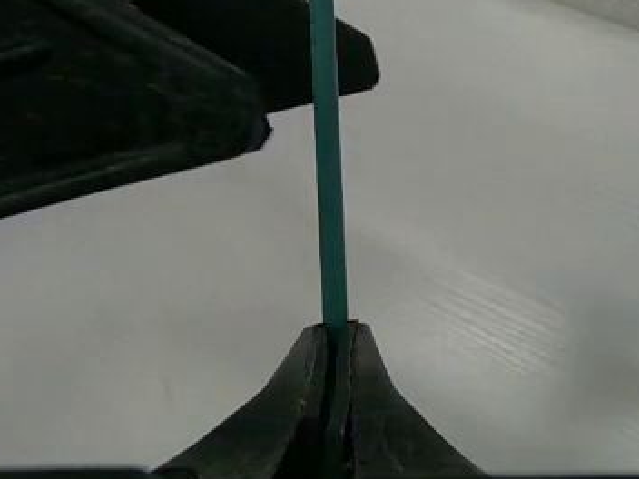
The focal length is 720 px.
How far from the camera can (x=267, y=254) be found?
44.8 centimetres

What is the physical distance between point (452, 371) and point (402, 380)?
28mm

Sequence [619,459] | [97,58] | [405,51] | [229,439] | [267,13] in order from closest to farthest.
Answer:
[229,439]
[97,58]
[267,13]
[619,459]
[405,51]

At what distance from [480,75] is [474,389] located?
182 millimetres

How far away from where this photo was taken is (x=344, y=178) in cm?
43.7

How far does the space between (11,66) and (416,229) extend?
11.57 inches

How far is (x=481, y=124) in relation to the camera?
39.3cm

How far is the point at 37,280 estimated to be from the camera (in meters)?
0.584

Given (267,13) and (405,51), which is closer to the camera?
(267,13)

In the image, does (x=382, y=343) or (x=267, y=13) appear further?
(x=382, y=343)

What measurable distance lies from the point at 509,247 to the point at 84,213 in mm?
367

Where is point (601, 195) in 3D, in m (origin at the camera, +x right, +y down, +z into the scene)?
(0.135, -0.021, 0.334)

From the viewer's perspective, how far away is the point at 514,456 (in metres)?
0.308

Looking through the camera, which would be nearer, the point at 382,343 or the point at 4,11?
the point at 4,11

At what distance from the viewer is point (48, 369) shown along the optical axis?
52.8cm

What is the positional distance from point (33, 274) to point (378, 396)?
545mm

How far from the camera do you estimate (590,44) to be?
14.67 inches

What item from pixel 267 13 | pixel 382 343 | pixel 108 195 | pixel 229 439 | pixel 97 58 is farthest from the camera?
pixel 108 195

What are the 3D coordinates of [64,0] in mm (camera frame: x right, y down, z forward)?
(-38, -36, 110)

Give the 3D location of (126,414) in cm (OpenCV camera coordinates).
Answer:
(-12.2, 11.1, 46.3)

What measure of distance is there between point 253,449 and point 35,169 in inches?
2.57

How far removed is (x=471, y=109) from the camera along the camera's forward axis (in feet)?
1.316

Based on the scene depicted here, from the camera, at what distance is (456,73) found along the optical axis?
0.419m
